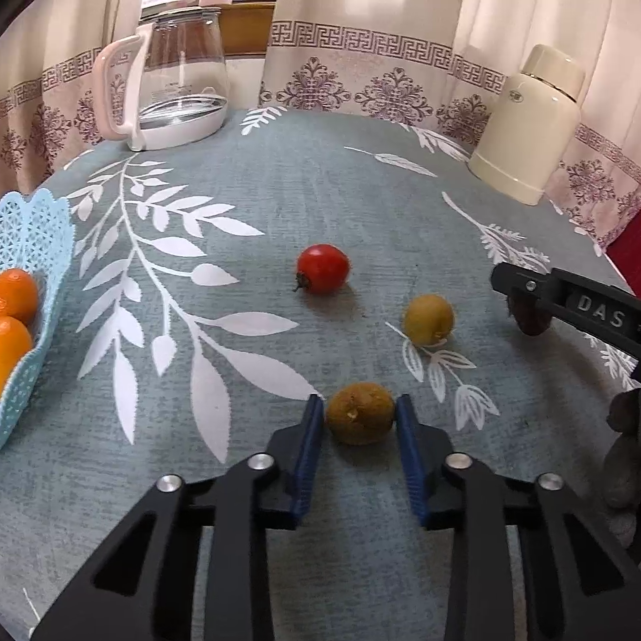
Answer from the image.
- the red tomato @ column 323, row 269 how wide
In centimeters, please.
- About 2.9 cm across.
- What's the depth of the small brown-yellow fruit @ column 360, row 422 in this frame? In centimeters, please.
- Maybe 11.2 cm.
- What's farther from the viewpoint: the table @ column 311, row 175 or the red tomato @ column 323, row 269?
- I think the table.
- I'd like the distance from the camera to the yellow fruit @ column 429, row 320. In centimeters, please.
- I'd estimate 15.3 cm.
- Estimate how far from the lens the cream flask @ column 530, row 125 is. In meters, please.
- It's about 0.291 m away.
